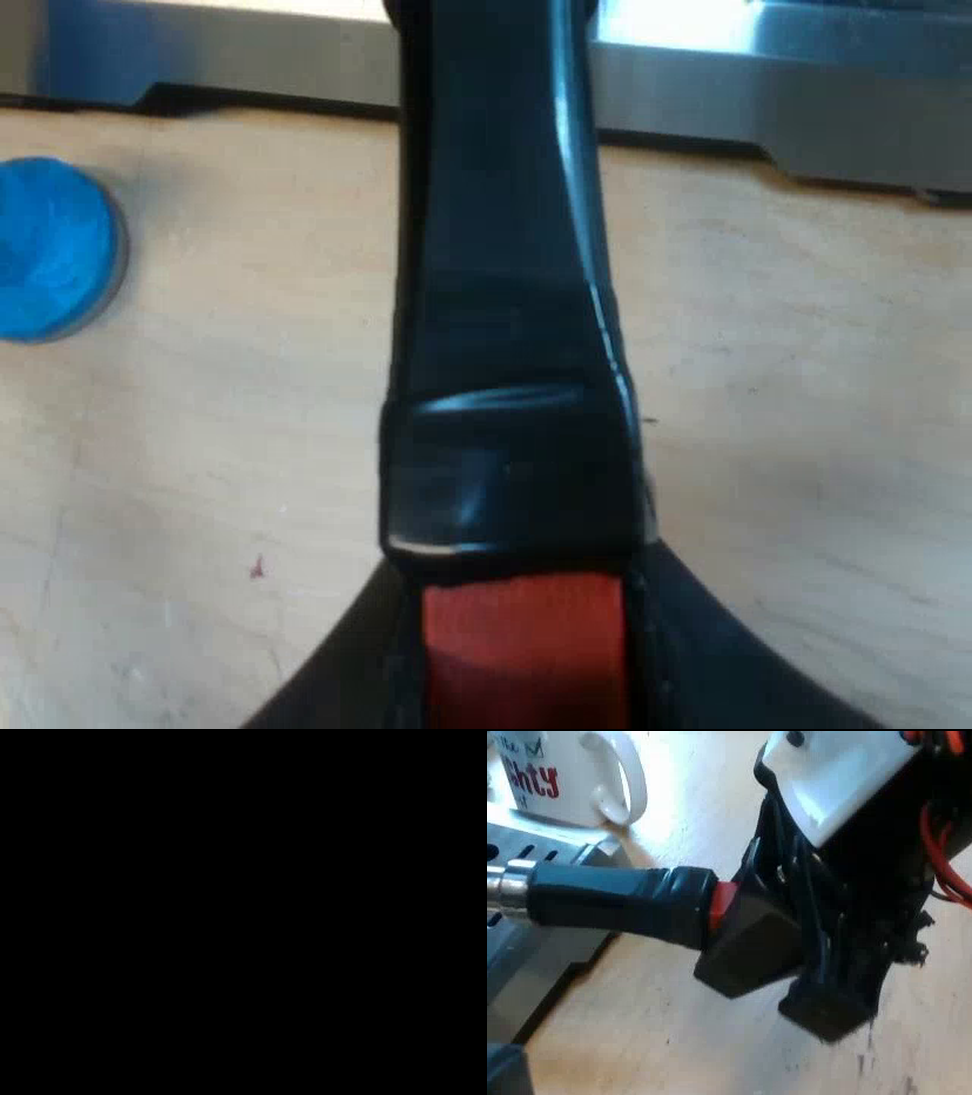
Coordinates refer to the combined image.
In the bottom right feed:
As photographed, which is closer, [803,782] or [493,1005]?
[803,782]

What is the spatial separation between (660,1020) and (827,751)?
0.242 meters

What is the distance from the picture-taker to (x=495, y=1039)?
365 millimetres

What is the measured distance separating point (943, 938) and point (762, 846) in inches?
9.74

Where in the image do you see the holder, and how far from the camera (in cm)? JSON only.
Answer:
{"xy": [600, 899], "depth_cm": 27.6}

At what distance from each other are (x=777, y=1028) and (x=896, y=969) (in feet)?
0.278

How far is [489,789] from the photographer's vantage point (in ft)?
1.920

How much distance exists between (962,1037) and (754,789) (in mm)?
271

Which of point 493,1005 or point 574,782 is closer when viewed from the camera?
point 493,1005

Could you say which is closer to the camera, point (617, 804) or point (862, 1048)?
point (862, 1048)

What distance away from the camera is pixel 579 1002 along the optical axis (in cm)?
42.4

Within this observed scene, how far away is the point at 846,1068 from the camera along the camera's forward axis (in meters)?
0.381

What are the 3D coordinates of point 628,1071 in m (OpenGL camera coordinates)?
(-0.054, -0.086, -0.388)

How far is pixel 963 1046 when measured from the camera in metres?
0.387

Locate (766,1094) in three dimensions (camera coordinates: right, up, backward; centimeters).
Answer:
(2.0, -9.6, -37.3)

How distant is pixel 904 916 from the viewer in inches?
8.52

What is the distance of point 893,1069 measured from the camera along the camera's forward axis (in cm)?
37.9

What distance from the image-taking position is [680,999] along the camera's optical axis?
42.1cm
